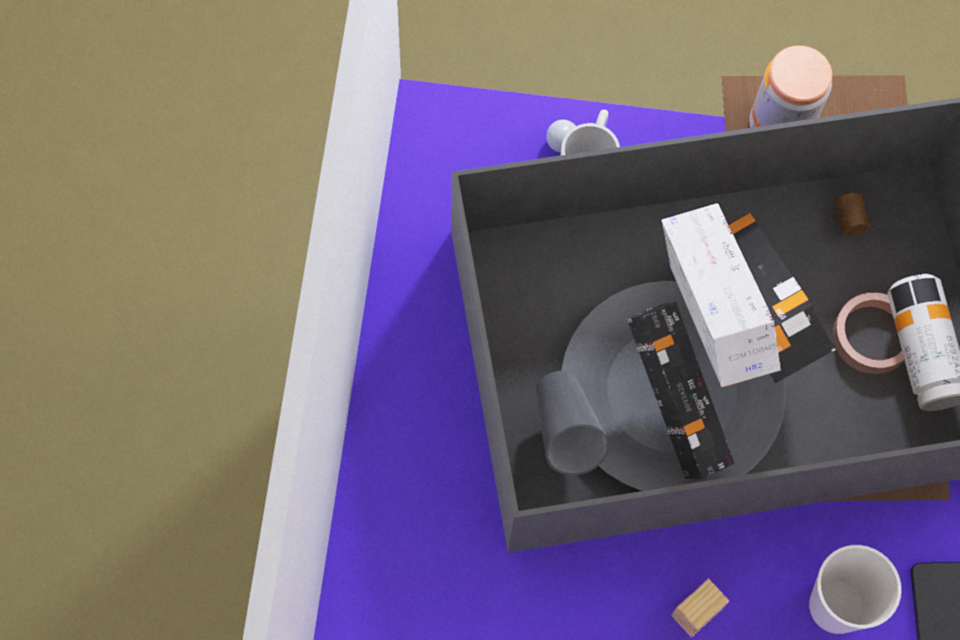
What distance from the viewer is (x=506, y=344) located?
6.704 feet

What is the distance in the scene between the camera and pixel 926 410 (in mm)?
1989

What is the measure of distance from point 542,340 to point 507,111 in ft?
1.00

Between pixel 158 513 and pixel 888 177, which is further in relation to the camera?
pixel 158 513

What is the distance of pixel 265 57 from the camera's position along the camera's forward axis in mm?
3103

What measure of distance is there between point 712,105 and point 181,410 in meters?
1.07

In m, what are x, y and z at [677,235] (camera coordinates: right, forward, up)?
(0.214, 1.883, 0.092)

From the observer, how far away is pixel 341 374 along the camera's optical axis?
1.88 m

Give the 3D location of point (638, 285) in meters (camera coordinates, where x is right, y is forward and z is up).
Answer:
(0.188, 2.053, 0.041)

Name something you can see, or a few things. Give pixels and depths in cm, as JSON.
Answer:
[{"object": "box", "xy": [721, 295], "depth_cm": 180.3}]

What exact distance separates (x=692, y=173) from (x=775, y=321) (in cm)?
26.5

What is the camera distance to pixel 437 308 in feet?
6.76

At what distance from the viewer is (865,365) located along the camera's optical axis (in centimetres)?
202.0

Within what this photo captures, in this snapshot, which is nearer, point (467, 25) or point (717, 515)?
point (717, 515)

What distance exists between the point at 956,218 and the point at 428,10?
1.34 metres

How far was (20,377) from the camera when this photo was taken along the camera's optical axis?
2.89m

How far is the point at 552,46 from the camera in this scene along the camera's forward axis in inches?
122.91

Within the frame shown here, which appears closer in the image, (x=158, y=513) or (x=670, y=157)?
(x=670, y=157)
